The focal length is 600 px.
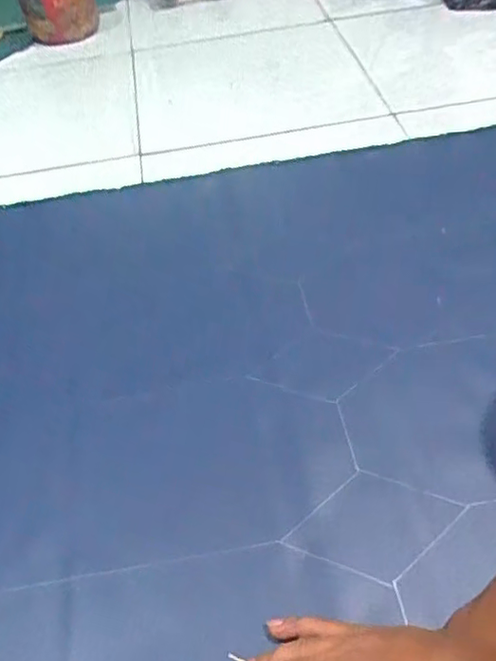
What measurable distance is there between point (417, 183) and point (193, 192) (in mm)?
297

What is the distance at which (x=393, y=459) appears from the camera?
53.6 centimetres

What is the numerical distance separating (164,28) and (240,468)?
98.3cm

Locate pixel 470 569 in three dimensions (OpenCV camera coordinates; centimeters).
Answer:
(18.3, 19.6, 47.8)

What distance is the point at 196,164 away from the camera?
1.002 metres

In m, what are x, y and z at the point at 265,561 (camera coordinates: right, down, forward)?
(0.014, 0.191, 0.480)

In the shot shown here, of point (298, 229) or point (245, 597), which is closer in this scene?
point (245, 597)

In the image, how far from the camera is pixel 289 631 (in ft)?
1.417

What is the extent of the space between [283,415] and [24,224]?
44.6 cm

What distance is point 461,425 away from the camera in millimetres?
553

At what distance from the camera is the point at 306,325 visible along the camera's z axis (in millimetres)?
674

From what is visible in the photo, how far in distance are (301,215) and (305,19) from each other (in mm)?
630

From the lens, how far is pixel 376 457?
536mm

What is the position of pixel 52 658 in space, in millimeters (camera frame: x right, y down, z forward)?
(-153, 257, 449)

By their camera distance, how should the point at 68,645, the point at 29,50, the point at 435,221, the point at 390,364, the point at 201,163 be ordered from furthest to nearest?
the point at 29,50 > the point at 201,163 > the point at 435,221 > the point at 390,364 > the point at 68,645

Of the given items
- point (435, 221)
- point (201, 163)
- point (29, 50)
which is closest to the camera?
point (435, 221)

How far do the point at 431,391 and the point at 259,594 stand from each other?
25.7cm

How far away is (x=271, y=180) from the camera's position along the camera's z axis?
2.735 ft

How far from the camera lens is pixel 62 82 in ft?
3.773

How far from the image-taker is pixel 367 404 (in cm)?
57.6

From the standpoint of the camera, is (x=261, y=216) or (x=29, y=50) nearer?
(x=261, y=216)

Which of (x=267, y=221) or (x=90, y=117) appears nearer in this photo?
(x=267, y=221)

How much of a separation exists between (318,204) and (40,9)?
2.240 ft
